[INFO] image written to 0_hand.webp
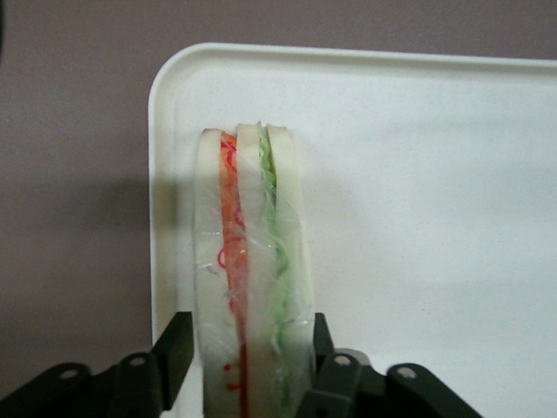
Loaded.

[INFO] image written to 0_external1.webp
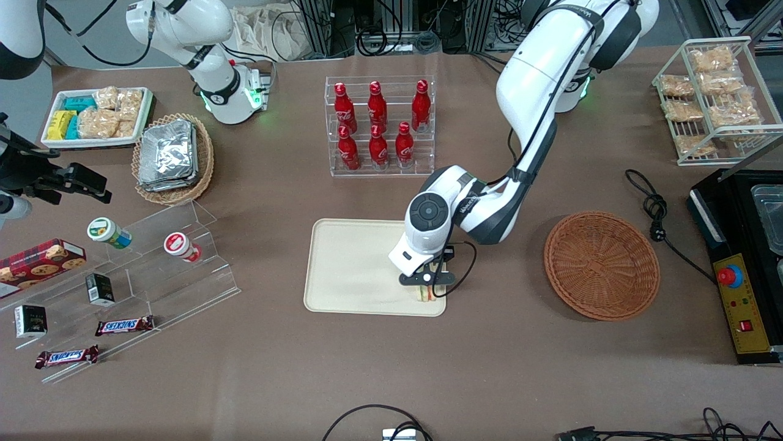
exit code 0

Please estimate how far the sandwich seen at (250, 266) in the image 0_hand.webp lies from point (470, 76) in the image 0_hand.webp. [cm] 16.5
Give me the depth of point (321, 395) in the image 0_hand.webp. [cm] 9.0
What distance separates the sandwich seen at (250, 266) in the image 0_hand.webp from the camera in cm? 13.8
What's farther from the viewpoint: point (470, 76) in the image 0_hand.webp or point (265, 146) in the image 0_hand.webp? point (470, 76) in the image 0_hand.webp
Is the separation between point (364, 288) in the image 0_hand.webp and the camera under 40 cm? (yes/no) yes
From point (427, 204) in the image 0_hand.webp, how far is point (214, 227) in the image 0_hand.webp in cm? 13.0
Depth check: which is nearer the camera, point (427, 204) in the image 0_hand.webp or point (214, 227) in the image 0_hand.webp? point (214, 227) in the image 0_hand.webp
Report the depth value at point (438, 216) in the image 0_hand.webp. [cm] 20.9
